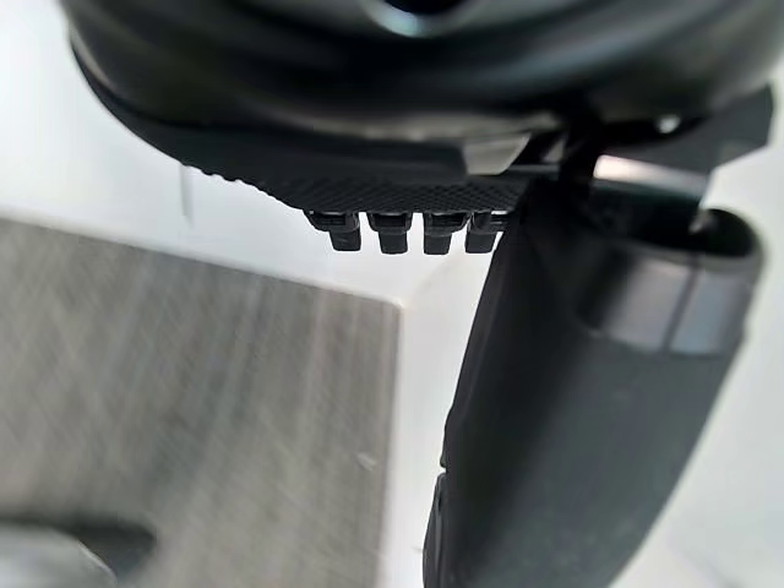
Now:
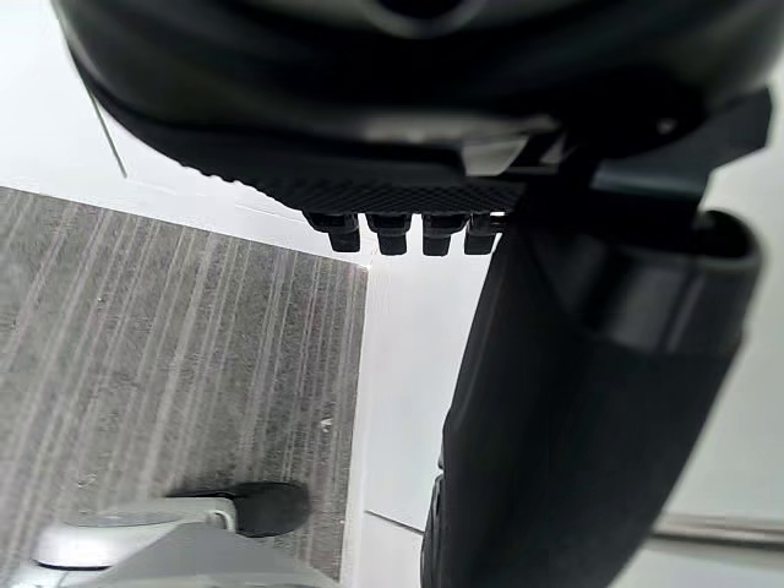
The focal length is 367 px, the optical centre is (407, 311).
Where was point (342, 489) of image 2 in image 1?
[378, 523]
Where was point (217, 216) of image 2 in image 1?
[267, 250]
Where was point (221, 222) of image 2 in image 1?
[268, 255]
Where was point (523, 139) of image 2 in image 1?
on the gripper
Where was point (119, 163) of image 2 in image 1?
[184, 199]
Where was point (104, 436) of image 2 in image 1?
[154, 474]
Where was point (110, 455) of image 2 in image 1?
[160, 493]
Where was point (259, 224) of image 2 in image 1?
[306, 260]
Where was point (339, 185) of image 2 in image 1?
on the gripper
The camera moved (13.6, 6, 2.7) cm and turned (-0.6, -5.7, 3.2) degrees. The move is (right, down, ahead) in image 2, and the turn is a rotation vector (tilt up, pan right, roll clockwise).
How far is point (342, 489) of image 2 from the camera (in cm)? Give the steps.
Same point in image 1: (378, 523)
Lens distortion: small
With the camera's turn undone = (378, 523) rotated by (0.6, 5.7, -3.2) degrees = (426, 518)
Disparity in x = 426 − 342 = 84 px
Pixels from centre = 426 − 407 = 19 px
Depth = (focal length × move right − pixels from centre × move ahead) ÷ disparity = (367 × 13.6 − 19 × 2.7) ÷ 84 = (4991.2 − 51.3) ÷ 84 = 4939.9 ÷ 84 = 58.8 cm
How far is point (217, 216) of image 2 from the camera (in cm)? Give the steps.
Same point in image 1: (267, 250)
Lens distortion: small
With the camera's turn undone = (267, 250) rotated by (0.6, 5.7, -3.2) degrees = (304, 255)
Disparity in x = 304 − 217 = 87 px
Pixels from centre = 304 − 407 = -103 px
Depth = (focal length × move right − pixels from centre × move ahead) ÷ disparity = (367 × 13.6 − (-103) × 2.7) ÷ 87 = (4991.2 − (-278.1)) ÷ 87 = 5269.3 ÷ 87 = 60.6 cm
